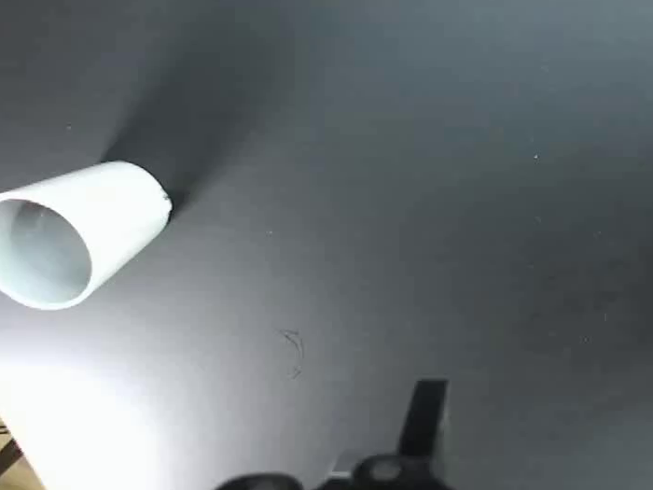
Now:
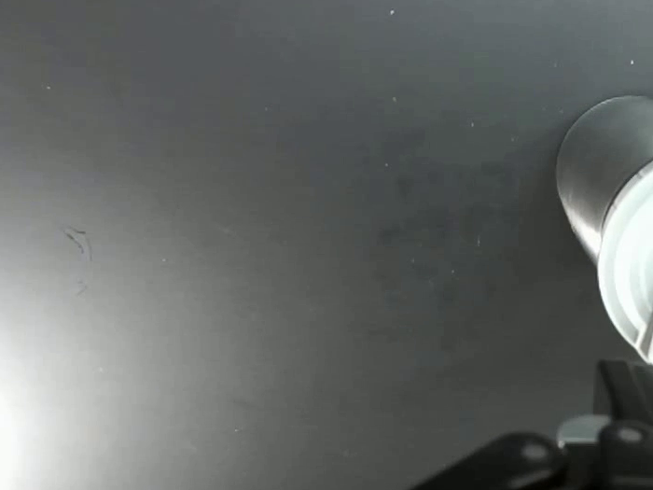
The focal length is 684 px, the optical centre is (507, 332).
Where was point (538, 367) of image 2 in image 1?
out of view
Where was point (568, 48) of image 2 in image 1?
out of view
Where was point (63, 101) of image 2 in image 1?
[282, 240]
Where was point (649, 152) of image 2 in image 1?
out of view
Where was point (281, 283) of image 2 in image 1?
[450, 358]
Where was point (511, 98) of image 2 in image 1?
[631, 210]
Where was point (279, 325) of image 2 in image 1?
[449, 388]
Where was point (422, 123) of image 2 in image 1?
[560, 234]
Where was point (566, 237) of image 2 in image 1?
out of view
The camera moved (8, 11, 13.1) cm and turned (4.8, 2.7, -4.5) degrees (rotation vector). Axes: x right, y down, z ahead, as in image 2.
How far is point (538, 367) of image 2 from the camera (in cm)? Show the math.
In image 1: out of view, so can't triangulate
Depth by eye ≈ 53.3 cm
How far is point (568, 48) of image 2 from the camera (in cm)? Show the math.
In image 1: out of view, so can't triangulate
Depth by eye ≈ 44.7 cm
